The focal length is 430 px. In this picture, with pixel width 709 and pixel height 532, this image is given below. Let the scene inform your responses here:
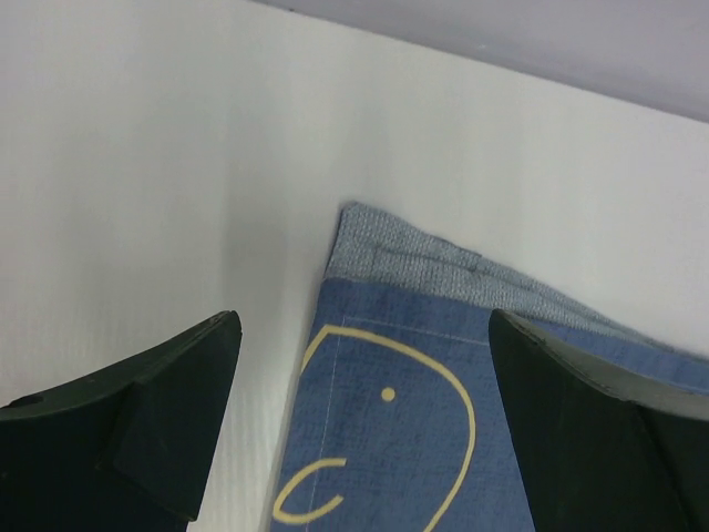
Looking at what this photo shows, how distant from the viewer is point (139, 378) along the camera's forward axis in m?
0.088

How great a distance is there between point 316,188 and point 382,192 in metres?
0.036

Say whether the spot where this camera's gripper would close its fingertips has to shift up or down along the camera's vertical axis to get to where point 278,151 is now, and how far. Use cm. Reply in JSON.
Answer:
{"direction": "up", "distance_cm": 7.4}

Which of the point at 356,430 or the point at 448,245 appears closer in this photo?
the point at 356,430

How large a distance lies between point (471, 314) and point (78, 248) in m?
0.190

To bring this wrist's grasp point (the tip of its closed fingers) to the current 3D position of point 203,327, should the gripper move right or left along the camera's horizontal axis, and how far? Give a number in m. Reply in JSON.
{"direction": "left", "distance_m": 0.047}

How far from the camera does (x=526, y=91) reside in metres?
0.260

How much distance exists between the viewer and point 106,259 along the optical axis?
0.578 ft

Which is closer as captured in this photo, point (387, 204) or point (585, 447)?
point (585, 447)

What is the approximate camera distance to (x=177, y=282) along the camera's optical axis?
18.6cm

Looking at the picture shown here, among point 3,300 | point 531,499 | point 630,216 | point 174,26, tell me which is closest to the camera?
point 531,499

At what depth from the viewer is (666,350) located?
0.298 metres

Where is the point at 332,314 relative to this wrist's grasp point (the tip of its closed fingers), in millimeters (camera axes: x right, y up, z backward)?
(-14, -4, -62)

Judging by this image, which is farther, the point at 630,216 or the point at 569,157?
the point at 630,216

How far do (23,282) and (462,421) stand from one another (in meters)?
0.212

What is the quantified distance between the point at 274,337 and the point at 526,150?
0.183 metres

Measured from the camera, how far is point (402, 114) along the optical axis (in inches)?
8.99

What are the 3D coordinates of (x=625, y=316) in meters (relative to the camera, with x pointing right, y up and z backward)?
(0.179, -0.033, -0.289)

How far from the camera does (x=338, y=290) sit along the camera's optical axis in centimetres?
21.2

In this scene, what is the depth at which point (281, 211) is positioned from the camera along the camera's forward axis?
8.02 inches

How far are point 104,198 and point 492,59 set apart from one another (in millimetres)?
227

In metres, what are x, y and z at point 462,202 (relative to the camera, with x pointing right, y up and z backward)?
(0.057, 0.036, -0.242)

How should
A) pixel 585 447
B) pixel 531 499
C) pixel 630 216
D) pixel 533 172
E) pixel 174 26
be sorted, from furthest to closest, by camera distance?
pixel 630 216
pixel 533 172
pixel 174 26
pixel 531 499
pixel 585 447

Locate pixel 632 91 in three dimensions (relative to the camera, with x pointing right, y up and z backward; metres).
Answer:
(0.187, 0.121, -0.294)

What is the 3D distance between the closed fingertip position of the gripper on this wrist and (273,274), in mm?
69

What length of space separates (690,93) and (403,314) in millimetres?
264

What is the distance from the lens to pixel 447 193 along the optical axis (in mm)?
238
